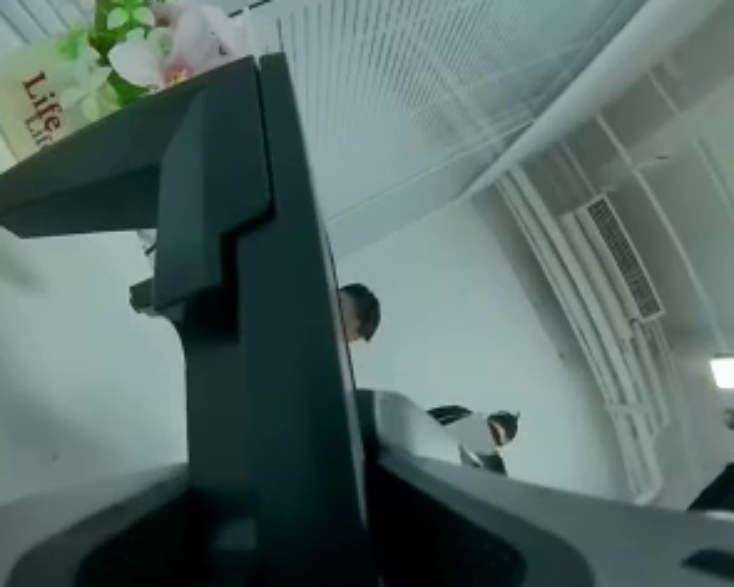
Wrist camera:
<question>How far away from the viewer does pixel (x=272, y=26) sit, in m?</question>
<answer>0.434 m</answer>
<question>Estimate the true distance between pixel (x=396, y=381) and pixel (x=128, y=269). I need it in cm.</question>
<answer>226.3 cm</answer>
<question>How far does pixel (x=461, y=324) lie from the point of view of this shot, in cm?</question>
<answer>262.7 cm</answer>
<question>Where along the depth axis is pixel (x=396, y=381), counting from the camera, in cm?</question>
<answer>244.8 cm</answer>
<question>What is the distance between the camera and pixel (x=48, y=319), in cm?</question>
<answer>15.3 cm</answer>
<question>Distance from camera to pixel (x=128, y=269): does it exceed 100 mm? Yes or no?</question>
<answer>yes</answer>
